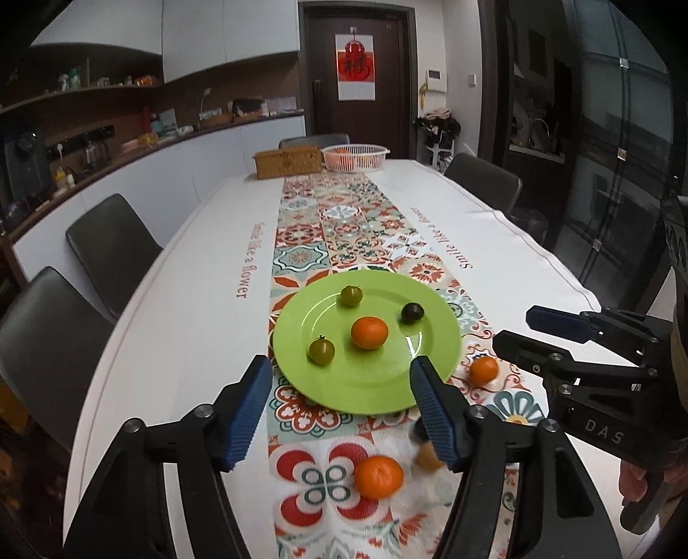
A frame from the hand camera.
Distance from camera to the desk at (171, 344): does it exceed 180 mm? Answer: Yes.
i need the depth for the spot at pixel (171, 225)
In mm, please. Answer: 1318
From the camera, how far is the orange at (379, 470) (mm)? Answer: 169
Depth estimate for the spot at pixel (333, 238), please. In mm, please. Answer: 518
Depth of the spot at pixel (459, 336) from the viewer (mm)? Answer: 282
Range to the spot at pixel (400, 311) (mm)? Answer: 343
Given 960 mm, is the spot at pixel (287, 247) nearer the camera than that? Answer: Yes.
Seen from the camera, which is farther off, the spot at pixel (538, 201) or the spot at pixel (510, 371)? Answer: spot at pixel (538, 201)
